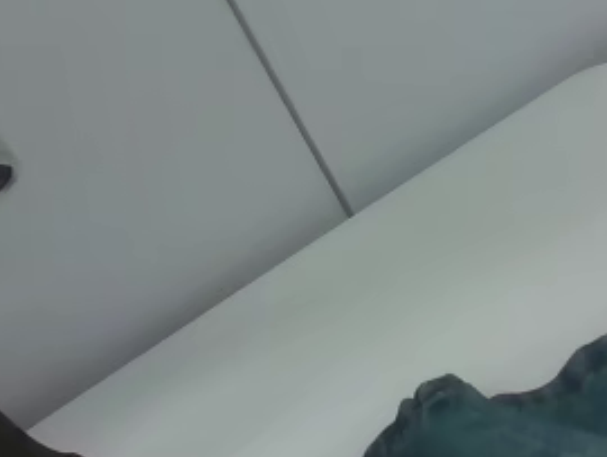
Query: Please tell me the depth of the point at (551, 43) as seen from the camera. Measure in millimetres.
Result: Somewhere near 922 mm.
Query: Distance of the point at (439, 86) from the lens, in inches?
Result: Roughly 35.5 in from the viewpoint.
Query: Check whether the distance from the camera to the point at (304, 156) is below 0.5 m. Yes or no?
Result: no
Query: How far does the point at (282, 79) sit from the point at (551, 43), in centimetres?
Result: Somewhere around 19.0 cm.
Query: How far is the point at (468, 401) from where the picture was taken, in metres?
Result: 0.547 m, roughly.
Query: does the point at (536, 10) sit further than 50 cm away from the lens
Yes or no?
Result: yes
